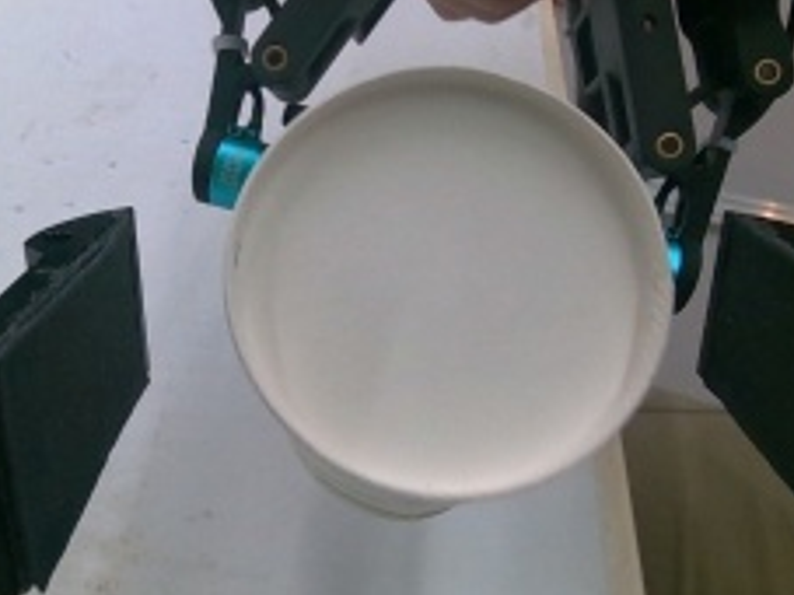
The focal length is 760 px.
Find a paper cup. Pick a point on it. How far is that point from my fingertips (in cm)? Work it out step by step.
Where the fingertips would meet: at (421, 295), depth ≈ 11.4 cm
Paper cup: at (445, 274), depth ≈ 9.0 cm
Forward = object depth − fingertip depth = 9.0 − 11.4 = -2.4 cm
Right of the fingertips ≈ 0.1 cm
Down from the fingertips ≈ -0.4 cm
Distance = √(forward² + right² + down²) = √((-2.4)² + 0.1² + (-0.4)²) = 2.4 cm
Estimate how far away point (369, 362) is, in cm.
8.7
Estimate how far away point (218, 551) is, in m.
0.220
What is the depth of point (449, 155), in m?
0.094
